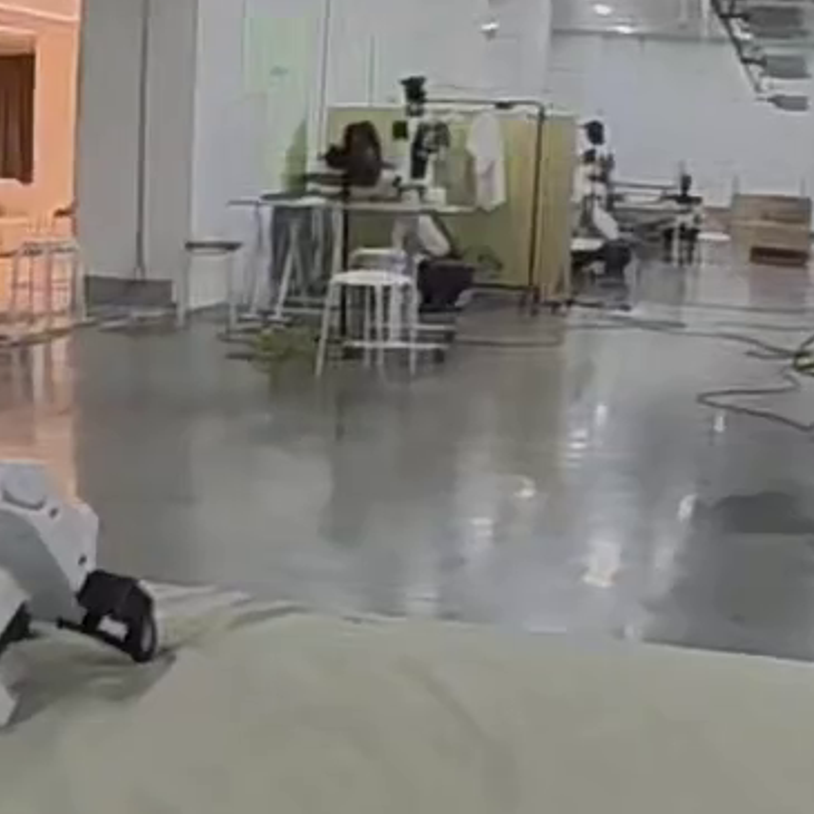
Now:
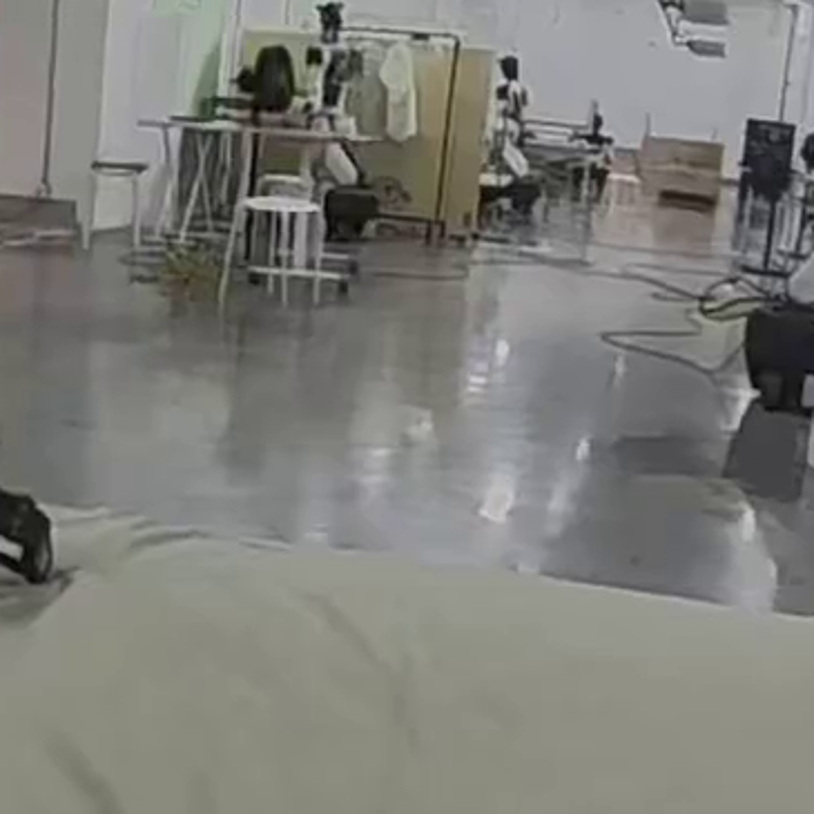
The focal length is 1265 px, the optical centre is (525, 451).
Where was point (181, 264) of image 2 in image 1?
[278, 340]
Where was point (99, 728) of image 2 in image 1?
[203, 801]
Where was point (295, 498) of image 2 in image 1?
[399, 569]
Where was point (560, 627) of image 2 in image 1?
[656, 688]
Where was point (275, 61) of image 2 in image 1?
[362, 136]
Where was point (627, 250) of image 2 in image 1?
[722, 309]
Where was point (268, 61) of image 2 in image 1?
[355, 136]
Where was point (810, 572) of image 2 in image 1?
out of view
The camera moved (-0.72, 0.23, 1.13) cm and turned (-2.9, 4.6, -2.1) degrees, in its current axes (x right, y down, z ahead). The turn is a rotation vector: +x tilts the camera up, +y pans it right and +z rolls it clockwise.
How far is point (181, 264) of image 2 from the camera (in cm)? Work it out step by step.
Match in image 1: (278, 340)
Lens distortion: too large to triangulate
Estimated depth ≈ 587.8 cm
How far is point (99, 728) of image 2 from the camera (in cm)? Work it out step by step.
Match in image 1: (203, 801)
Lens distortion: too large to triangulate
Estimated depth ≈ 70.9 cm
